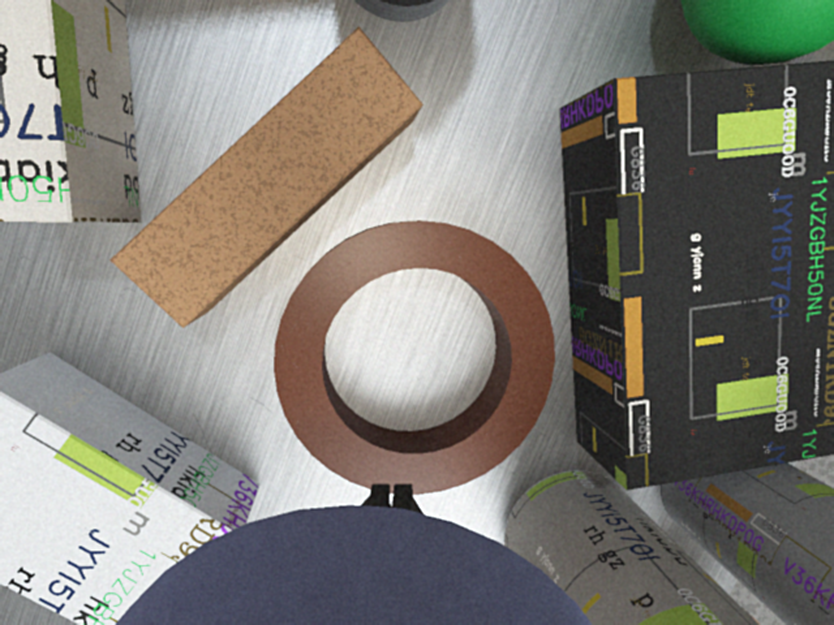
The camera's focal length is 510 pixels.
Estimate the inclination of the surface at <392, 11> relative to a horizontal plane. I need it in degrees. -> 90°
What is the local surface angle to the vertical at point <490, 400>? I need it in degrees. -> 0°
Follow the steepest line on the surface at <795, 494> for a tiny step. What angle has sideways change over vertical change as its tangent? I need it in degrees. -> 0°
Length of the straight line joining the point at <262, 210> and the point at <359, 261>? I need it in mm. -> 39 millimetres
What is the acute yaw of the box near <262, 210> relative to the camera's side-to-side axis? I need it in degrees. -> 42°
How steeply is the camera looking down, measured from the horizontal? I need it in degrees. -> 78°
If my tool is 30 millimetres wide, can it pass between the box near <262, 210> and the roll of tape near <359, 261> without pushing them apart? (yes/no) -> no
